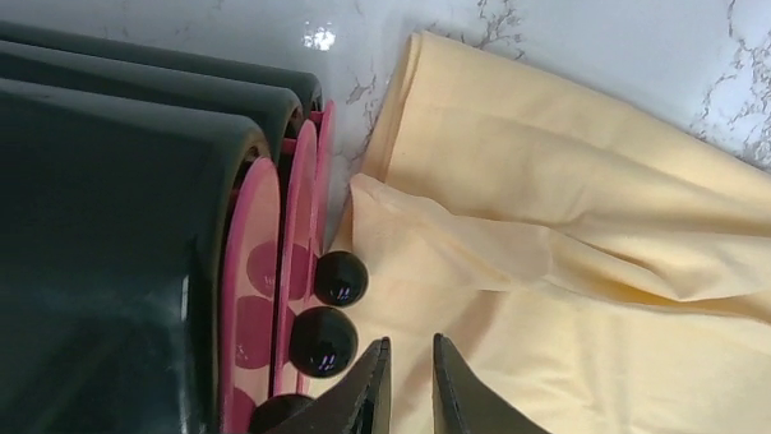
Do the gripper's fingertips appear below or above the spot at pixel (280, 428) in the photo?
The gripper's fingertips appear above the spot at pixel (280, 428) in the photo.
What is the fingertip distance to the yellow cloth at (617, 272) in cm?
It's 18.0 centimetres.
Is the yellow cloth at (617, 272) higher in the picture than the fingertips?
Yes.
